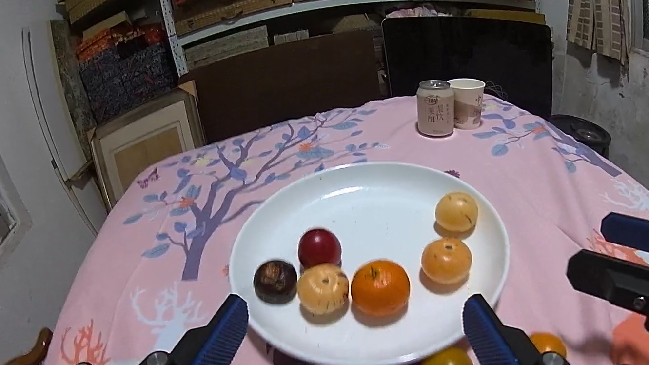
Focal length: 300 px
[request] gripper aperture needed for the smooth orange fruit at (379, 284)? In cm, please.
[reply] Roughly 4.5 cm
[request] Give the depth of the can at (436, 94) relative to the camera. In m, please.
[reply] Roughly 0.450 m
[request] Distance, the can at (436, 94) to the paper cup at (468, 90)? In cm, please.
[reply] Roughly 6.6 cm
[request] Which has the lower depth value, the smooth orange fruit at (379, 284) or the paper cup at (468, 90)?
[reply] The smooth orange fruit
